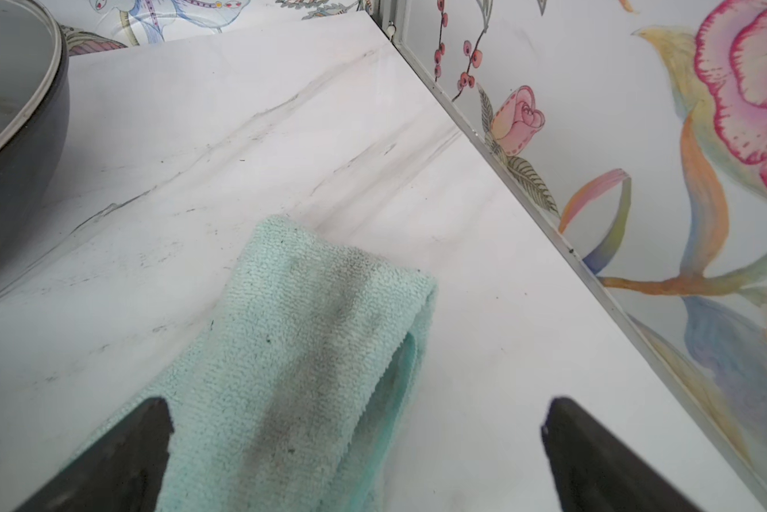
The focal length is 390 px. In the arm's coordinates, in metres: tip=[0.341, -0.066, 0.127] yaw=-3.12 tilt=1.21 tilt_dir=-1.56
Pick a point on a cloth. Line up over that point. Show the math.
Cloth: at (286, 392)
Spot straight below the gripper: (351, 489)
Gap right in the picture ≈ -0.029 m
Gap up in the picture ≈ 0.030 m
Picture right, in the arm's axes = (cos(yaw), sin(yaw)) = (cos(-3.12), sin(-3.12)) = (-1.000, -0.022)
Picture up, in the arm's axes = (-sin(yaw), cos(yaw)) = (0.022, -1.000)
Move = gap right × picture right + gap up × picture up = -0.029 × (-1.000, -0.022) + 0.030 × (0.022, -1.000) = (0.030, -0.029) m
Target = tip + move = (0.341, -0.066) + (0.030, -0.029) = (0.371, -0.095) m
Length of the move = √(0.030² + (-0.029)²) = 0.042 m
Lined up to begin with (within 0.02 m)? 0.042 ≥ 0.02, so no
